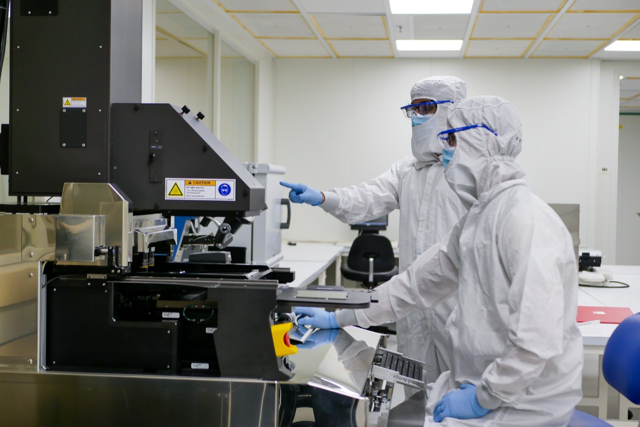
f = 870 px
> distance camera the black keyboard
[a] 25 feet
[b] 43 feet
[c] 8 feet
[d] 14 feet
c
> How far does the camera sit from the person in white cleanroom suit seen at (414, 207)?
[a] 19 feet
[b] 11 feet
b
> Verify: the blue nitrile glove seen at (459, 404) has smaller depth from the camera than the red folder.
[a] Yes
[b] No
a
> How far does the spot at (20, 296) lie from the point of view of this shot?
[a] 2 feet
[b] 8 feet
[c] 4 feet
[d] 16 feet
b
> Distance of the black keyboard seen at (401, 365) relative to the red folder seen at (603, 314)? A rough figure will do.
5 feet
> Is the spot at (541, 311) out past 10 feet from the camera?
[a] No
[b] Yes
a
